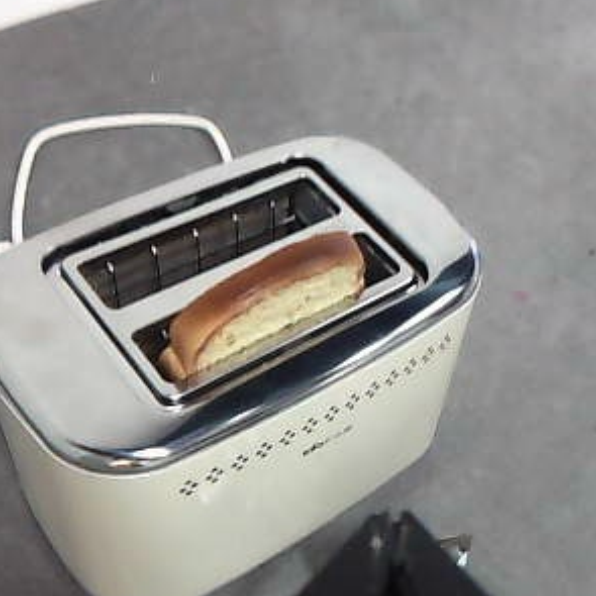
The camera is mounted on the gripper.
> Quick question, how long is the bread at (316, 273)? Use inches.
3.9 inches
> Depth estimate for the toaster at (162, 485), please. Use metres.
0.403 metres
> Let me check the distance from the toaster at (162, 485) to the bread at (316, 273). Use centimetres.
11.6 centimetres
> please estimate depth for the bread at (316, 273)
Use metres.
0.417 metres
